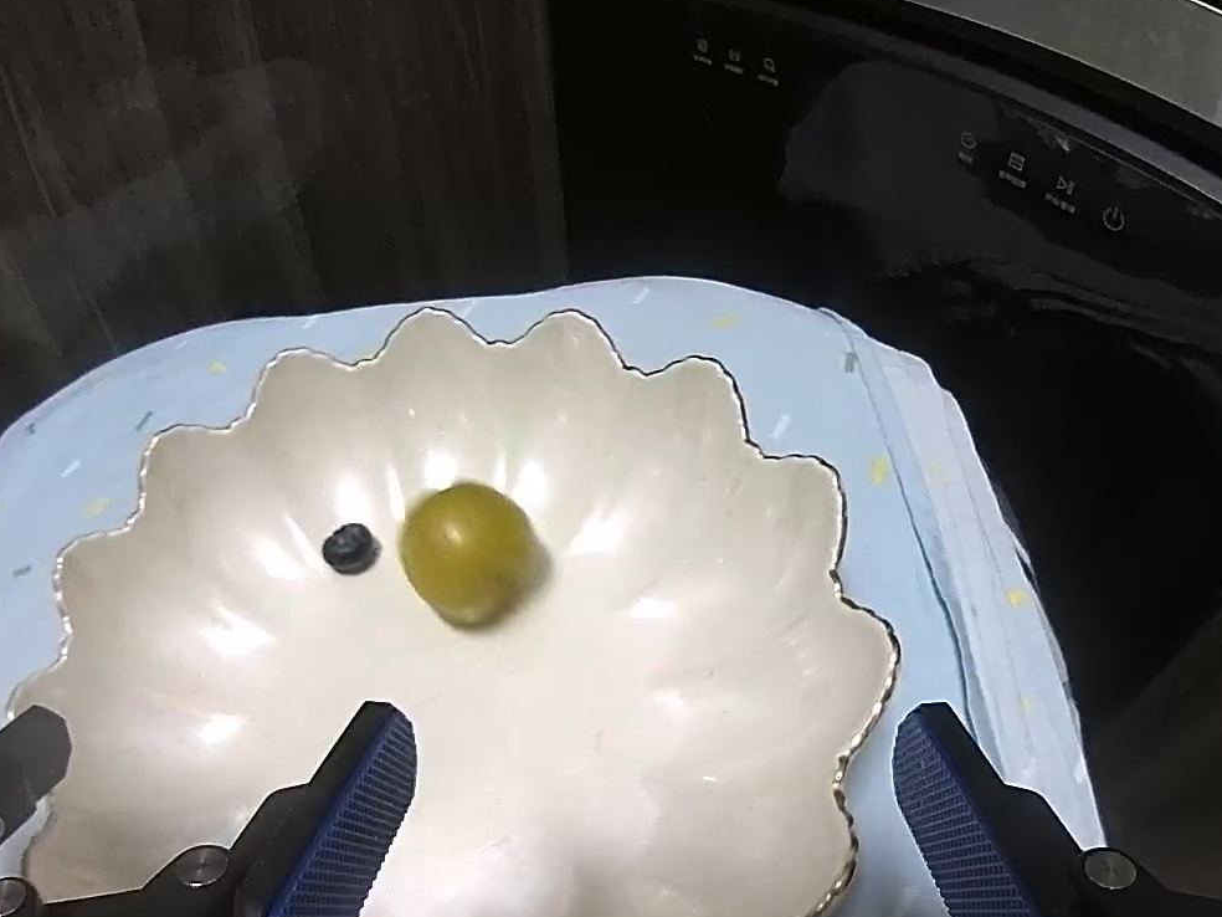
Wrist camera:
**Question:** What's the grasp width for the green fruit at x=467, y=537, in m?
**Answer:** 0.049 metres.

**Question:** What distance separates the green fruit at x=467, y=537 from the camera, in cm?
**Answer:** 25.2 centimetres.

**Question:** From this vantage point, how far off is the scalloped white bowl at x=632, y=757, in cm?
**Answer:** 24.3 centimetres.

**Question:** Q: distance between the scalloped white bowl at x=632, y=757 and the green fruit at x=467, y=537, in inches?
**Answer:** 3.6 inches.

